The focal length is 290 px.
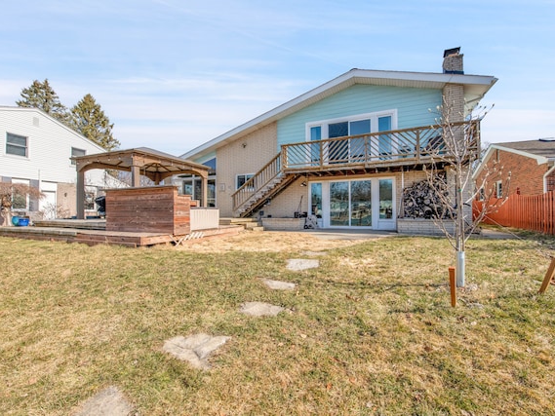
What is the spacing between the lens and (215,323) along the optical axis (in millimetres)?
3020

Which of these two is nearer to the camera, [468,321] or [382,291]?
[468,321]

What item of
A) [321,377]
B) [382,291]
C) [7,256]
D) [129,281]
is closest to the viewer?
[321,377]

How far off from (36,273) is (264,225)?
8.84m

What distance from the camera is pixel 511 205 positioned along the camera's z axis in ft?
41.9

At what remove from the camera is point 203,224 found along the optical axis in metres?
9.18

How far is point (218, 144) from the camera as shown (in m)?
15.3

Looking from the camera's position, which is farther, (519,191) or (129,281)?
(519,191)

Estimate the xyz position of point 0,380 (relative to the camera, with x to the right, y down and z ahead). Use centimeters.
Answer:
(-213, 133, 224)

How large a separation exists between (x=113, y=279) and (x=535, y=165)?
681 inches

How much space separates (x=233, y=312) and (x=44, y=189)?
65.9 feet

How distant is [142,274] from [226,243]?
3.49 m

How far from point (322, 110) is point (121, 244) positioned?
10.1m

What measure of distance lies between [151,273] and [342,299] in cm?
317

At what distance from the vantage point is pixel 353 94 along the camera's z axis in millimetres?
12709

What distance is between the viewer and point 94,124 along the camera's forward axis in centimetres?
3846

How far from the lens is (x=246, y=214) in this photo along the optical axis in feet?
44.6

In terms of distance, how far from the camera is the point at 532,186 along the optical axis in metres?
13.9

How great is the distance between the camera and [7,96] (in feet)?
118

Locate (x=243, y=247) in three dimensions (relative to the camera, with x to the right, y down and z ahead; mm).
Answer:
(-851, 996, 7256)

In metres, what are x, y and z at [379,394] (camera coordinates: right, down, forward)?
(0.68, 1.24, 1.95)

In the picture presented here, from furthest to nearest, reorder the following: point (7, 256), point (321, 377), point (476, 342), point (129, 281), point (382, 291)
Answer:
point (7, 256) → point (129, 281) → point (382, 291) → point (476, 342) → point (321, 377)

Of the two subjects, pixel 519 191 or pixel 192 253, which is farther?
pixel 519 191
